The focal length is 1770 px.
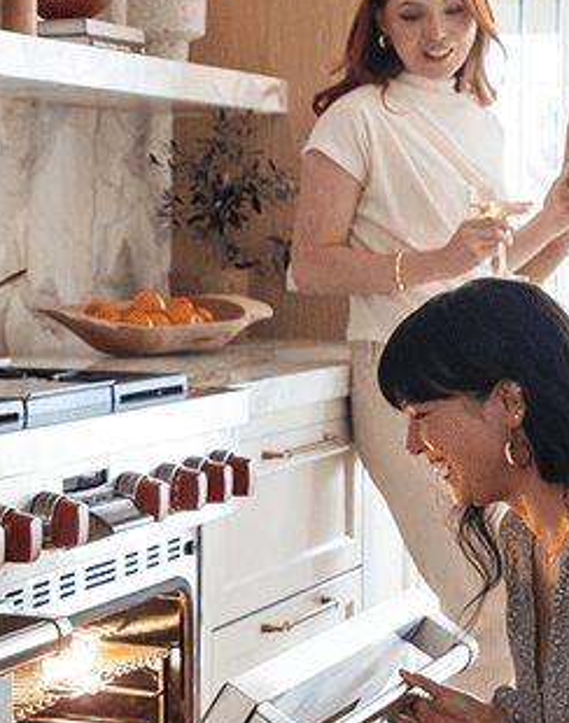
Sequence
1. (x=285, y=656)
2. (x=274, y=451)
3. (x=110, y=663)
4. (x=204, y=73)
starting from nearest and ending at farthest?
(x=285, y=656) → (x=110, y=663) → (x=274, y=451) → (x=204, y=73)

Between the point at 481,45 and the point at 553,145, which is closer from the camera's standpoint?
the point at 481,45

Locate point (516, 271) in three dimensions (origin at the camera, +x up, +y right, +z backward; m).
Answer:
(0.17, 0.44, -3.35)

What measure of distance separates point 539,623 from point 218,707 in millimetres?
518

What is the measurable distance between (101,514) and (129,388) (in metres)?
0.24

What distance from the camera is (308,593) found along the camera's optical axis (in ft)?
10.1

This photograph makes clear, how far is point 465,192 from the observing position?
3.25 meters

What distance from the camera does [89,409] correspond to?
229cm

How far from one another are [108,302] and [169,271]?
52cm

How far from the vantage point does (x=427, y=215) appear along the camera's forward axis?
323cm

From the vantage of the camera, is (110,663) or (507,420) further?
(110,663)

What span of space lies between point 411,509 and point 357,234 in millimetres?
528

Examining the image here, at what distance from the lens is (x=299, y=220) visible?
129 inches

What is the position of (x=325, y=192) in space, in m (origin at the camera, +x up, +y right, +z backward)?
(0.31, 0.07, -3.23)

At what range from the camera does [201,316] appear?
3.34m

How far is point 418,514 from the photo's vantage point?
3.12 metres

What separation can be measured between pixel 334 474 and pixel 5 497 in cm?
121

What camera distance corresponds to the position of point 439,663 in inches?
81.8

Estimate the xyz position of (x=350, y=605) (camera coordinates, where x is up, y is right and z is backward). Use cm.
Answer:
(-45, 12, -327)

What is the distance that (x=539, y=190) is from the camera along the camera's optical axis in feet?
13.7

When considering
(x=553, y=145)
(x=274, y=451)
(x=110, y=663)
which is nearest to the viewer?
(x=110, y=663)

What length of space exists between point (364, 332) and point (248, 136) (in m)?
0.83

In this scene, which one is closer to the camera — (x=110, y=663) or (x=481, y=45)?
(x=110, y=663)
